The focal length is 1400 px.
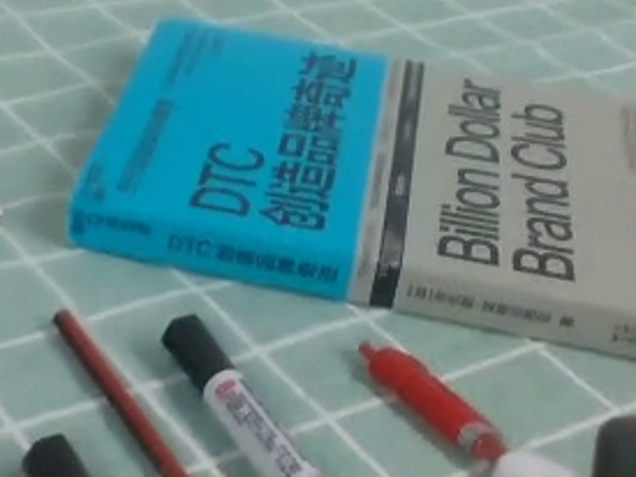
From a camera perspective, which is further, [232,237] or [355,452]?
[232,237]

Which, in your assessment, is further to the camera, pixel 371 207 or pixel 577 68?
pixel 577 68

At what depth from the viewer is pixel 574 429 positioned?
1.620ft

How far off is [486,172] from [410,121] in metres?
0.048

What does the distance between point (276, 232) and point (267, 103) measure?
0.349 ft

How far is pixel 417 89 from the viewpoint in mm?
652

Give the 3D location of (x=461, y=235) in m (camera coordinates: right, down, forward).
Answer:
(0.055, -0.001, 0.549)

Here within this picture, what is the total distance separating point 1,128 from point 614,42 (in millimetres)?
356

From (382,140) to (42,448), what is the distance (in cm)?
24.0

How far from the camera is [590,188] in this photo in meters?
0.598

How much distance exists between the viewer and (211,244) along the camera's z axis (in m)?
0.528

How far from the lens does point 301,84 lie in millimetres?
639

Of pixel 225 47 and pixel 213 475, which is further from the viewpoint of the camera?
pixel 225 47

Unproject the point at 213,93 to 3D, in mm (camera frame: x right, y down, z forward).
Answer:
(-46, -64, 617)

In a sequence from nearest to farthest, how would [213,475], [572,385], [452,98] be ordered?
1. [213,475]
2. [572,385]
3. [452,98]

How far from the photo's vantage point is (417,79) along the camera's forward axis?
66.2cm

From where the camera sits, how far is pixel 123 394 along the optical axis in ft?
1.502

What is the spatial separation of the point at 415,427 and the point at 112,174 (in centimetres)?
15.9

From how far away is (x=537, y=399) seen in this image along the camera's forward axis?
0.504m

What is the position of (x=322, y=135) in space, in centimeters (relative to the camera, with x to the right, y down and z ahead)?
(0.2, -4.4, 60.1)

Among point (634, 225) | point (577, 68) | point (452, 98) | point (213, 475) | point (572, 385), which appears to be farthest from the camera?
point (577, 68)

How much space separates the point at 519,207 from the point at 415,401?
12.4 cm

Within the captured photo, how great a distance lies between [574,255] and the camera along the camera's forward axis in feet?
1.806
